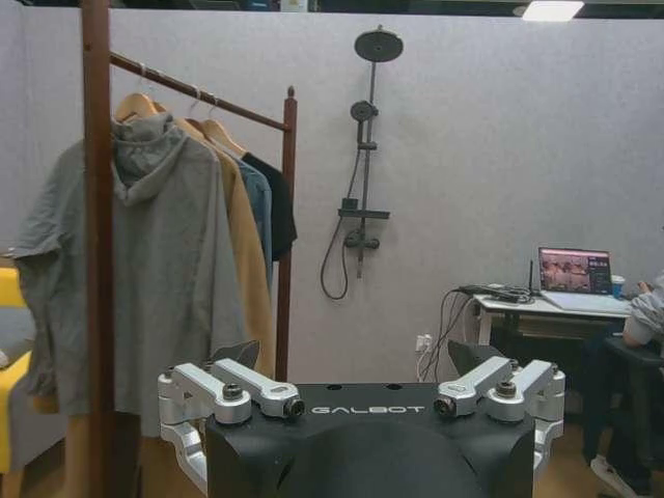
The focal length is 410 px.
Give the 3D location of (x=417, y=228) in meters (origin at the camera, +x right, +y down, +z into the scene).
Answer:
(0.463, -0.144, 2.249)

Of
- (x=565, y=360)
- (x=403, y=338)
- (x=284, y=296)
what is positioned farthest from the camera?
(x=403, y=338)

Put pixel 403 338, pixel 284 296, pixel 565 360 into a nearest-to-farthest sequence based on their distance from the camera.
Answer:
pixel 284 296 → pixel 565 360 → pixel 403 338

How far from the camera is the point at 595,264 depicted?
2008 millimetres

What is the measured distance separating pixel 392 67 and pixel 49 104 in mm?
1883

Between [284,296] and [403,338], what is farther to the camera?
[403,338]

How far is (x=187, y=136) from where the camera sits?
82.8 cm

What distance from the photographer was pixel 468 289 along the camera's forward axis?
2.013 meters

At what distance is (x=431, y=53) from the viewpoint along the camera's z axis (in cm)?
214.8

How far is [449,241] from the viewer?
2.242m

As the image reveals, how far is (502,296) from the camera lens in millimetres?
1907

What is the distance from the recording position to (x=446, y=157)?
7.208 feet

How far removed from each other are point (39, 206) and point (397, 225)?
169.0cm

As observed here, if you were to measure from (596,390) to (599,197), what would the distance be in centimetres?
108.3

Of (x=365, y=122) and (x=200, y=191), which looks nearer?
(x=200, y=191)

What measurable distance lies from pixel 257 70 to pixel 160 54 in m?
0.563

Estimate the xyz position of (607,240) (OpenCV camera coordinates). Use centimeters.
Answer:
(147.0, -8.0, 217.5)

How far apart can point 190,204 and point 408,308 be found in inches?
65.97

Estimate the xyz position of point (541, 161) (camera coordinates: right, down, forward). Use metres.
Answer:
(1.104, -0.498, 2.160)

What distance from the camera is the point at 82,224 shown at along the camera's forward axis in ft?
3.041

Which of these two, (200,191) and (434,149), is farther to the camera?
(434,149)

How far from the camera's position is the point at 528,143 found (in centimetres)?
215.5

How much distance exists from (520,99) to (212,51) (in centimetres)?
168.2
